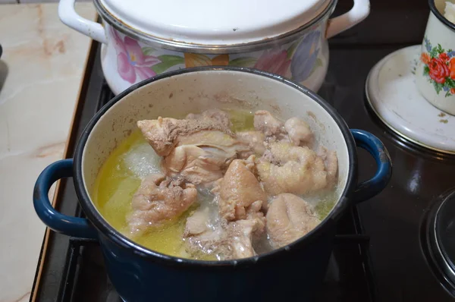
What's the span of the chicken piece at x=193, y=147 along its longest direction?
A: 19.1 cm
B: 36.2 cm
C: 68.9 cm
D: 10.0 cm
D
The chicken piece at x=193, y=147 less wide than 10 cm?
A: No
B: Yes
B
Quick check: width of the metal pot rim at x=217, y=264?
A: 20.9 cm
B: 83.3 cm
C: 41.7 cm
A
